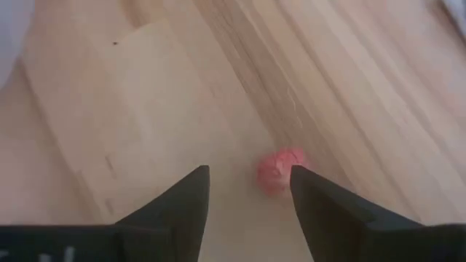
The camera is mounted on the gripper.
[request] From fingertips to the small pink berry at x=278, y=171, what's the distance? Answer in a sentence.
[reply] The gap between the jaw tips and the small pink berry at x=278, y=171 is about 1.9 centimetres.
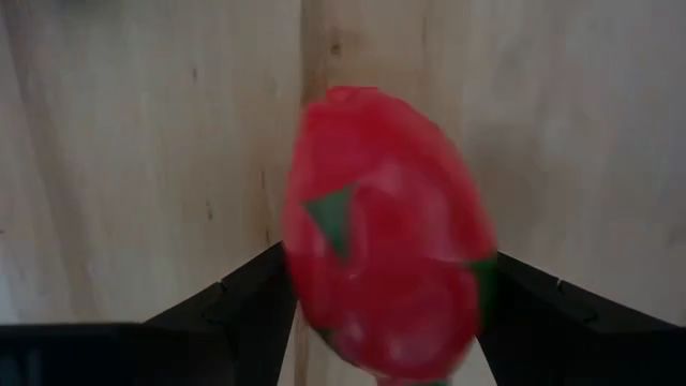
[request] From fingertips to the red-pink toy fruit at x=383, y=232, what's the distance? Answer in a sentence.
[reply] The gap between the jaw tips and the red-pink toy fruit at x=383, y=232 is about 4.4 centimetres.
